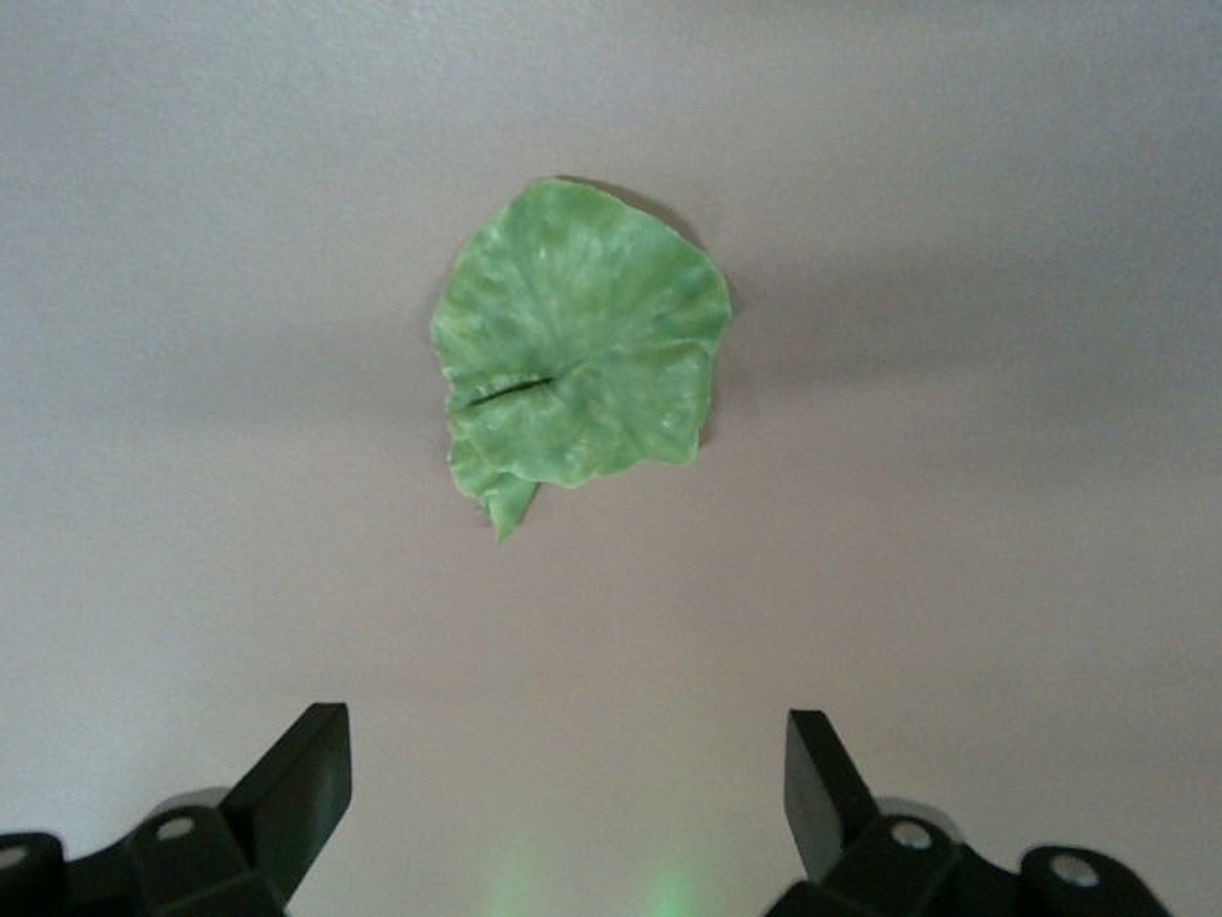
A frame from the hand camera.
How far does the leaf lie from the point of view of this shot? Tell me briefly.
About 26.3 centimetres from the camera.
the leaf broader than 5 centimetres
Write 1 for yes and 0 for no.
1
